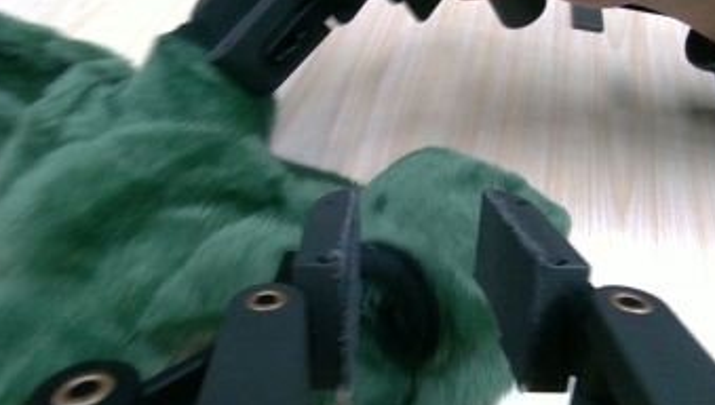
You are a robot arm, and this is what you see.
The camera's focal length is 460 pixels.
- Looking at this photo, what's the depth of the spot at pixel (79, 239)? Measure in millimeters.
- Around 147 millimeters.
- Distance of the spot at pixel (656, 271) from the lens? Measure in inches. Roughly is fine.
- Roughly 8 inches.
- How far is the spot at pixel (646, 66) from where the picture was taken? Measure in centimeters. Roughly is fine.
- The depth is 29 centimeters.
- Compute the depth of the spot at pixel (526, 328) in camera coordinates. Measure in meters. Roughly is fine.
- 0.08 meters, roughly.
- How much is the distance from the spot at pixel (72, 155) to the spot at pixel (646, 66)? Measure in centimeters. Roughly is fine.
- They're about 33 centimeters apart.
